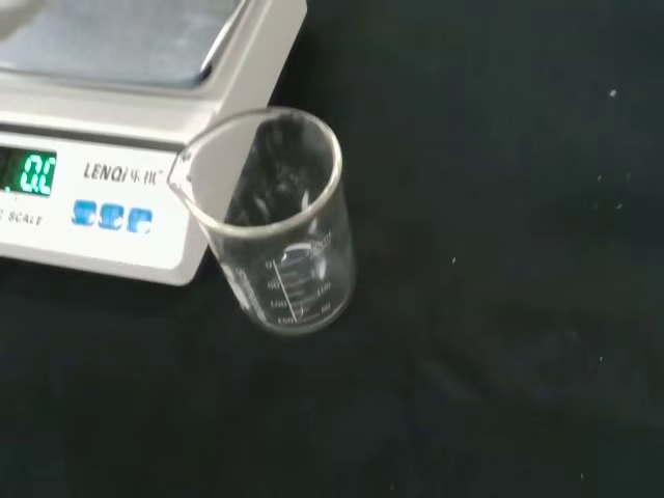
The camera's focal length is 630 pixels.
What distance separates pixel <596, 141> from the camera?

around 14.5 in

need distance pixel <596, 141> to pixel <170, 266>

around 9.8 in

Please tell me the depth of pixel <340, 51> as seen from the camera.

around 17.0 in

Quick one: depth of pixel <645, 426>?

around 11.0 in

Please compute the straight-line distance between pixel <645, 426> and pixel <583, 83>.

around 8.4 in

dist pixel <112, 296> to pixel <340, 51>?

around 8.7 in

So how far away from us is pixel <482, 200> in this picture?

around 13.9 in

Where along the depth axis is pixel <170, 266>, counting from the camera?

around 12.6 in

